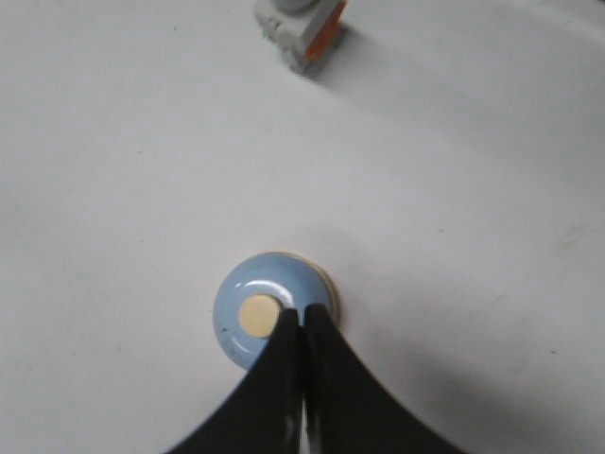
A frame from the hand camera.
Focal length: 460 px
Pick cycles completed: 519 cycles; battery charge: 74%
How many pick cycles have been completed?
519 pick cycles have been completed.

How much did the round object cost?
I can't tell from the photo.

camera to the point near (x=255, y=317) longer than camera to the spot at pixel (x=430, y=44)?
no

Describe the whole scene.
A pale, mostly bare surface with a few small dark specks fills the view. A round blue object with a yellowish-orange spot lies near the middle, and a grey object with an orange part is cut off by the top edge. A dark tapered shape reaches up from the bottom, and the picture is slightly blurry.

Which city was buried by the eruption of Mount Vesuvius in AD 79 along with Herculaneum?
Pompeii was buried by that eruption along with Herculaneum.

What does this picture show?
A round blue object with a pale yellow-orange center sits on a light surface, with a dark pointed shape in front of it and part of another object at the top edge.

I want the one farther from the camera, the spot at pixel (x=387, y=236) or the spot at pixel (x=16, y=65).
the spot at pixel (x=16, y=65)

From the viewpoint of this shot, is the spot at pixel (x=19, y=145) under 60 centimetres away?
yes

